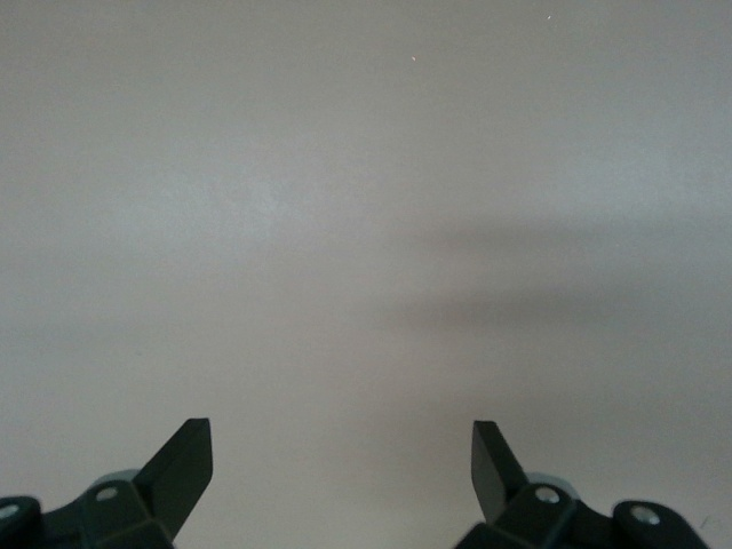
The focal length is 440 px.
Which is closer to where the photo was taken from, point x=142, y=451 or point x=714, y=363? Point x=714, y=363 is the nearer one.
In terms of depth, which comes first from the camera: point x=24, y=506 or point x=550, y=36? point x=24, y=506
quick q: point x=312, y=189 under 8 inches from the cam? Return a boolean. False
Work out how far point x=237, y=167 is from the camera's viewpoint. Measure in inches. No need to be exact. Close to 21 inches.
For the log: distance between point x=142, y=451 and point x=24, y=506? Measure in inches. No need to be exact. The distance is about 25 inches.
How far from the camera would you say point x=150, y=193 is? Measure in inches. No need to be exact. Roughly 21 inches from the viewpoint.
